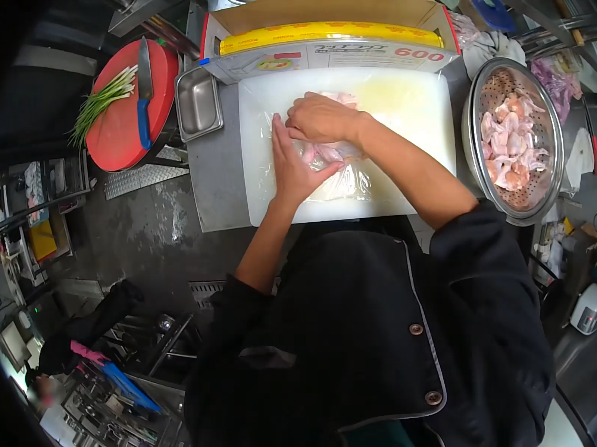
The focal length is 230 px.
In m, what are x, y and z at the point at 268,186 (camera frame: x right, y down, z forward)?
(-0.066, -0.081, 0.497)

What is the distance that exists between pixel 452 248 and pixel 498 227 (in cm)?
6.7

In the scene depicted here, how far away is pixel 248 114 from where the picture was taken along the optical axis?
1.510 feet

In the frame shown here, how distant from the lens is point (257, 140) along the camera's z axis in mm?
473

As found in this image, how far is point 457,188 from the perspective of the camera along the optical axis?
0.233m

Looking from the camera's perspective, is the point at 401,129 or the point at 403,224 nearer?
the point at 401,129

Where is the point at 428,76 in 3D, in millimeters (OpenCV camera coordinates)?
(292, -351, 391)

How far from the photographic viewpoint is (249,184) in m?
0.503

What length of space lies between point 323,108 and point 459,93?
41.4 cm

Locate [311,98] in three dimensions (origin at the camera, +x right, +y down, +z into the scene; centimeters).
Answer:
(1.8, -21.7, 35.5)

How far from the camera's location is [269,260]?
40.9cm

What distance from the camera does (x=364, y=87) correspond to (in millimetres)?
425

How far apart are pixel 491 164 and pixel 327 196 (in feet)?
1.369

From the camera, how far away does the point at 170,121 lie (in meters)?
0.495

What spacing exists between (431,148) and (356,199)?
22.3 centimetres

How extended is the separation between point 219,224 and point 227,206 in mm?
54

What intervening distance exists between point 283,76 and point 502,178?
613 mm

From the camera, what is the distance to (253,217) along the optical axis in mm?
522

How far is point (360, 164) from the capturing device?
46.4cm
